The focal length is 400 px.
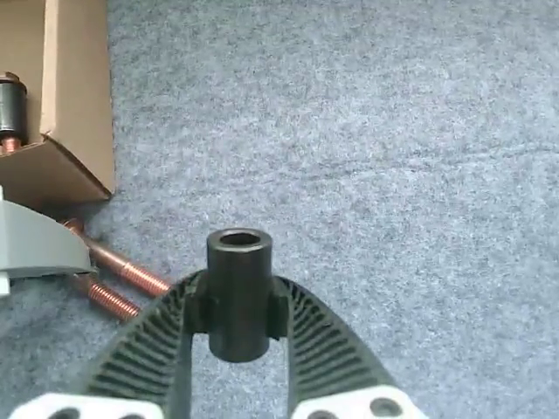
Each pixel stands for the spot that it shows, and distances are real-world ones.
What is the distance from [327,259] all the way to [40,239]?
13.0 centimetres

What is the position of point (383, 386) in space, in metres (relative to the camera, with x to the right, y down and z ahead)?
(0.022, 0.037, 0.080)

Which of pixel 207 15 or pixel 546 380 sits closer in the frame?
pixel 546 380

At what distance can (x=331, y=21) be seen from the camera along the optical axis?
0.877 feet

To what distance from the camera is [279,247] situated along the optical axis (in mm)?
211

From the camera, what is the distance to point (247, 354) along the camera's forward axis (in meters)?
0.114

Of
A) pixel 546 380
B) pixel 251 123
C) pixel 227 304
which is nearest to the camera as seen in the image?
pixel 227 304

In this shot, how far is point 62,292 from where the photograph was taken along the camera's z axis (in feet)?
0.669

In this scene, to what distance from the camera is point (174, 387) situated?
81 mm

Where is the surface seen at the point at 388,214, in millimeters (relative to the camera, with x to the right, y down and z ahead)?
(63, 6, 216)

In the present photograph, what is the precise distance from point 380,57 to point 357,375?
0.729 feet

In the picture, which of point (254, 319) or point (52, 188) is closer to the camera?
point (254, 319)

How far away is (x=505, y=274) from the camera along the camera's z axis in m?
0.202

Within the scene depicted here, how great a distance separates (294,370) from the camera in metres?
0.085

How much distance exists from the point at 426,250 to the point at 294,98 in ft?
0.388

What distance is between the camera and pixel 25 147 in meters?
0.166

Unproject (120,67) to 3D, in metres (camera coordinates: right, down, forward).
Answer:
(-0.099, -0.088, 0.258)

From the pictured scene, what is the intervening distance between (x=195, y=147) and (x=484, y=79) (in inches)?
7.20

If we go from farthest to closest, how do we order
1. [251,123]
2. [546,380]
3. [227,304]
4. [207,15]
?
[207,15], [251,123], [546,380], [227,304]

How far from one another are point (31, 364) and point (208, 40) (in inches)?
8.36

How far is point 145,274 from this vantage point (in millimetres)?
200

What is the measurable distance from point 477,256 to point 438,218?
27mm

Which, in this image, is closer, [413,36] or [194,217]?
[194,217]
